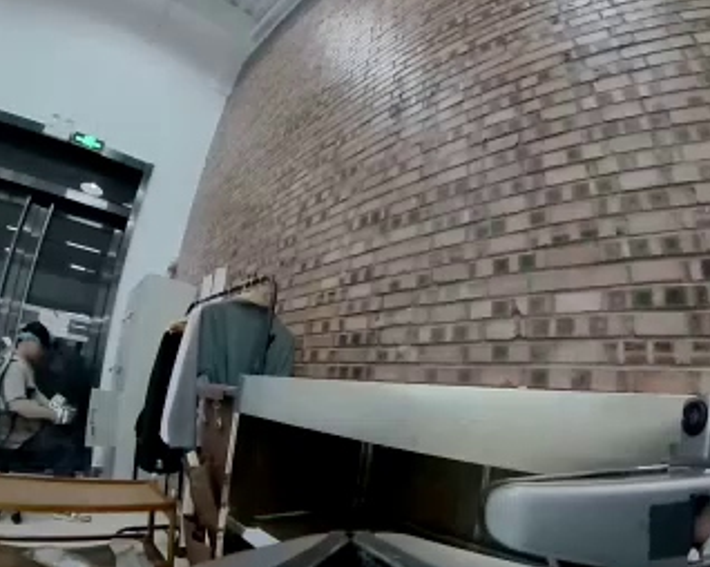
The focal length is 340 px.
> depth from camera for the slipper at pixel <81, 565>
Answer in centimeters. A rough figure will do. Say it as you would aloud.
Fifty-nine centimetres.
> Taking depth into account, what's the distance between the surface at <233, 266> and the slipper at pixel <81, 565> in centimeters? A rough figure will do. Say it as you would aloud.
One hundred eighty-six centimetres.
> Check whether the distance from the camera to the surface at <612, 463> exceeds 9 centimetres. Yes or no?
Yes.
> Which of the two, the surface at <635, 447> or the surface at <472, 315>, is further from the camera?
The surface at <472, 315>.
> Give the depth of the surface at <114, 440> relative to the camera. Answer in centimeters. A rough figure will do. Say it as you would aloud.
One hundred ninety-three centimetres.
